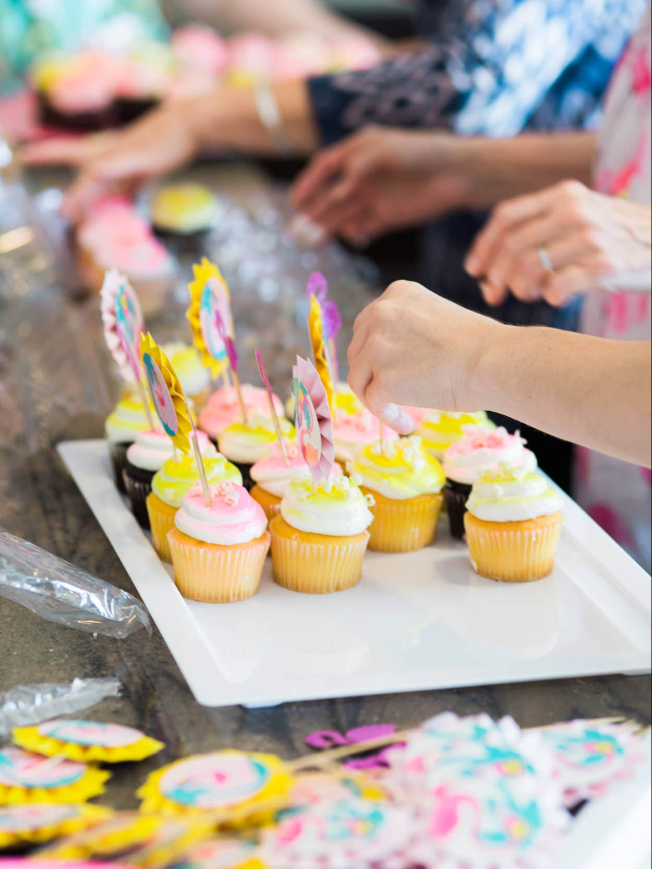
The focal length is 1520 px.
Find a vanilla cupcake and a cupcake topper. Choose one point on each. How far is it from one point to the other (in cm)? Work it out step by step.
Vanilla cupcake: at (320, 534), depth ≈ 101.9 cm
Cupcake topper: at (171, 403), depth ≈ 98.3 cm
Gap in the image plane ≈ 13.0 cm
Depth gap = 101.9 − 98.3 = 3.6 cm
Distance = √(gap in the image plane² + depth gap²) = √(13.0² + 3.6²) = 13.5 cm
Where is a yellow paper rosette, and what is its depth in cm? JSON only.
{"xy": [217, 786], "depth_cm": 79.9}
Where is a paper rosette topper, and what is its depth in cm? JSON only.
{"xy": [312, 419], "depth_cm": 97.9}
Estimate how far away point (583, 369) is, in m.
0.81
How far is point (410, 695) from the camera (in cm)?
88.6
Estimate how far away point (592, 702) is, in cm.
88.0
